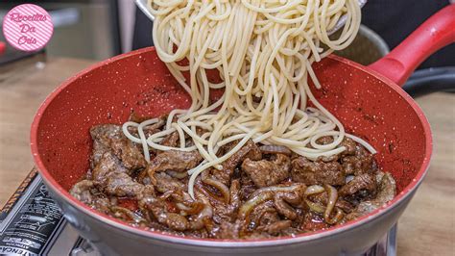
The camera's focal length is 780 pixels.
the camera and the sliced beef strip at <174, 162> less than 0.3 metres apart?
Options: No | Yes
No
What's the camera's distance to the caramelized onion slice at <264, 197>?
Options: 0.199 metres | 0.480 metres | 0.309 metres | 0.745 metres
0.480 metres
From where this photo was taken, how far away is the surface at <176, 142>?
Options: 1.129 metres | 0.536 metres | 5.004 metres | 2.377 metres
0.536 metres
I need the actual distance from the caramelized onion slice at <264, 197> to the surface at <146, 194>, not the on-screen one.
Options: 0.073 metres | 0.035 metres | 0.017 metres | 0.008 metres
0.073 metres
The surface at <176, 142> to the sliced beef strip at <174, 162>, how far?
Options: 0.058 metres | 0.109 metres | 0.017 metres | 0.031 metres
0.031 metres
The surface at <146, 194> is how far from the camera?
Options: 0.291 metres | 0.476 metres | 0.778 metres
0.476 metres
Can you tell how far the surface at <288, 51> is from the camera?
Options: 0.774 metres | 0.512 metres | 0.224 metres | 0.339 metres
0.512 metres
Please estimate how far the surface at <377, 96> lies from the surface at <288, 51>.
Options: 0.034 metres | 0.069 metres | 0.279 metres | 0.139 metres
0.069 metres
